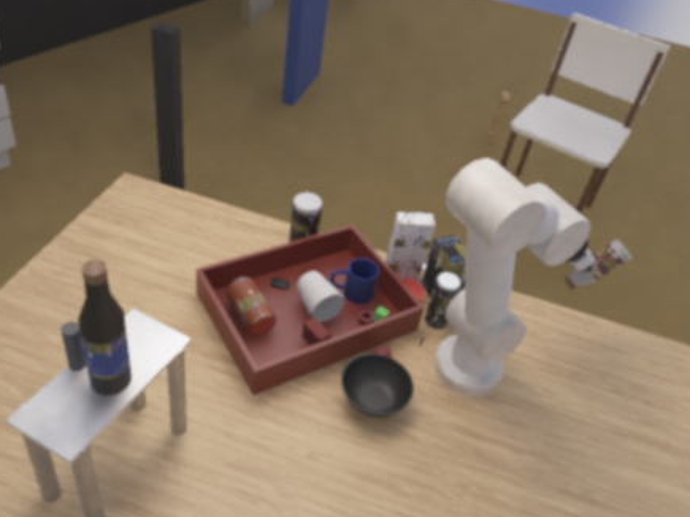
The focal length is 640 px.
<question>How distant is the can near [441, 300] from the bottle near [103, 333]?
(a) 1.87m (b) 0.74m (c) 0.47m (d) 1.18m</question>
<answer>b</answer>
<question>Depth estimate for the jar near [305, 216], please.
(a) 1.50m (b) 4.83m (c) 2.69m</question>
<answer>a</answer>
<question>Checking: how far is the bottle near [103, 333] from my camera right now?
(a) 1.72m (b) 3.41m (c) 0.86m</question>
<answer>c</answer>
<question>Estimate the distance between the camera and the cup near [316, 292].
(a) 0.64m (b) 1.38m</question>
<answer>b</answer>
